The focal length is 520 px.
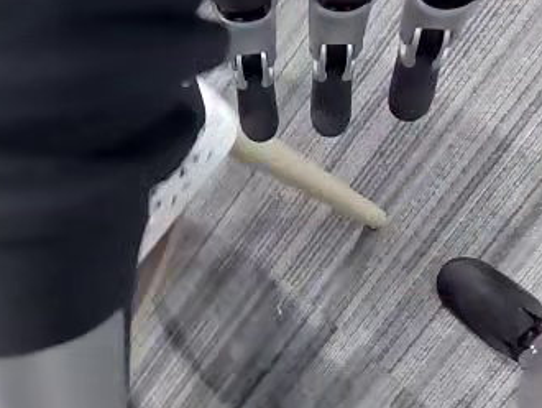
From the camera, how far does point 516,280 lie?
22.81 inches

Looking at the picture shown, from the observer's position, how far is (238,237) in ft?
2.191

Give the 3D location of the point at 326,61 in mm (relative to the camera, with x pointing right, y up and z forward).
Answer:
(17, 44, 164)

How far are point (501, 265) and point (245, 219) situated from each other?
11.91 inches

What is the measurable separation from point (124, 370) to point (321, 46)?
0.368 feet

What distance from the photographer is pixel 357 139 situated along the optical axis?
64.2 centimetres

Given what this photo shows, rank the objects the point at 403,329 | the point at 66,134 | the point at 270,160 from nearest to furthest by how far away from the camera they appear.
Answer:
1. the point at 66,134
2. the point at 270,160
3. the point at 403,329

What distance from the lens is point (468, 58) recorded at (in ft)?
2.034

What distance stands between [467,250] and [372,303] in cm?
12.2

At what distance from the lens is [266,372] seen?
0.638m

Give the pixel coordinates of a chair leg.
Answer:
[304,178]

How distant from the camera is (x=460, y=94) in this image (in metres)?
0.618

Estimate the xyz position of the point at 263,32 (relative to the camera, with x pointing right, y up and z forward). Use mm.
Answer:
(-2, 45, 138)

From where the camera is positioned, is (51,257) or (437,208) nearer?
(51,257)

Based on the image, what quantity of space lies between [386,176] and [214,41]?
0.581 m

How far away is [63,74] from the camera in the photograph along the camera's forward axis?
0.051m

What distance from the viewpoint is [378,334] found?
1.996 ft

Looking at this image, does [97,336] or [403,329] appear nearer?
[97,336]
